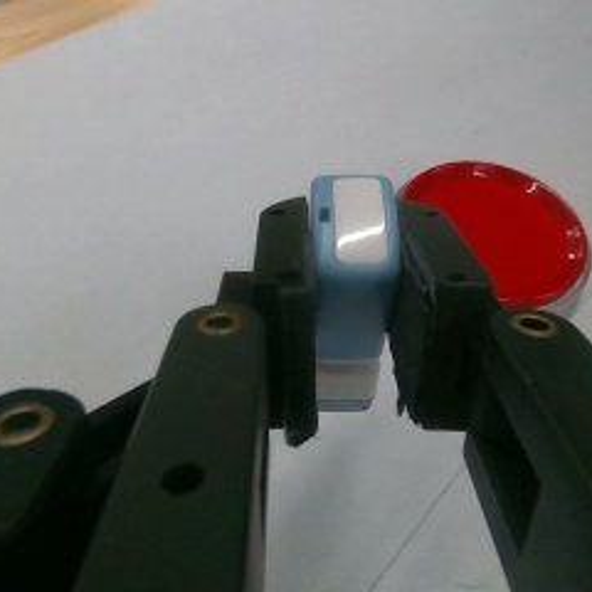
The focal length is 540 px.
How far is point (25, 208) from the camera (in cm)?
21.5
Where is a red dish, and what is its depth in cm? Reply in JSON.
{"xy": [506, 235], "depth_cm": 20.8}
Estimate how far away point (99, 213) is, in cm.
21.6
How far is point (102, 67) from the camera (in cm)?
27.4
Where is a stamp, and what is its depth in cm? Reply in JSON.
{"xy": [351, 262], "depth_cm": 9.9}
